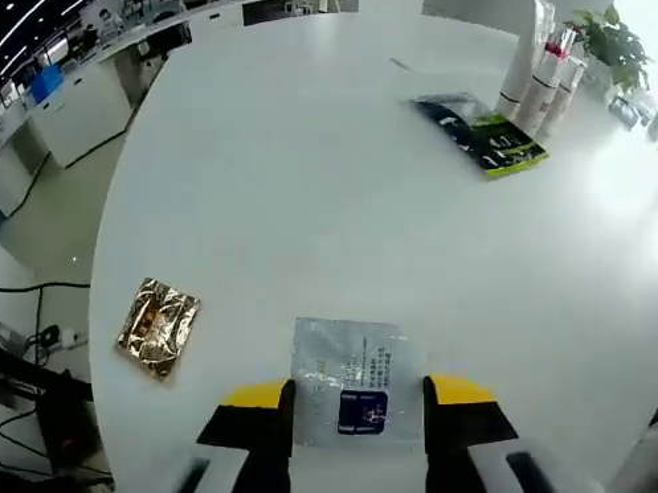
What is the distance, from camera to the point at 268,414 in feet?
0.26

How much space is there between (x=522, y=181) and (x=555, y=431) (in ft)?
0.76

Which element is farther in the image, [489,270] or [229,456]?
[489,270]

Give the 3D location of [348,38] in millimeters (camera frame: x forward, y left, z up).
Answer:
(473, -31, 441)

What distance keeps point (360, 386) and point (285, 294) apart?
8.9cm

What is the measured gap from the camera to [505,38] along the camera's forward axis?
66.7cm

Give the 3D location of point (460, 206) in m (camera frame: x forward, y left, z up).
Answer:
(0.211, -0.107, 0.033)

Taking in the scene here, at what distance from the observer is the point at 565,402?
0.12 metres

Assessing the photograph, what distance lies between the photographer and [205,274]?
0.19 m

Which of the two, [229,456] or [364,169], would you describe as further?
[364,169]

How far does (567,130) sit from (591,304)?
0.33m

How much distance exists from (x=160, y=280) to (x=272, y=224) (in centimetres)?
9.9

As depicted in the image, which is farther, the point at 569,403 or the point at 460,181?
the point at 460,181

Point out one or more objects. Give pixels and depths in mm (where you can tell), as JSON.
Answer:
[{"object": "gold foil packet", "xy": [158, 324], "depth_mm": 167}, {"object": "potted plant", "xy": [612, 46]}, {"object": "white table", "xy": [315, 183], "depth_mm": 229}, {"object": "dark blue label", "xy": [363, 414], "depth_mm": 96}]

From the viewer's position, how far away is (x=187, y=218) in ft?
0.71

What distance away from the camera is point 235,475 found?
0.05m

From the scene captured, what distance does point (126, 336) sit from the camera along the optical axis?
0.16 m

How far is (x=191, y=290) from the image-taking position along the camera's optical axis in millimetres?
181
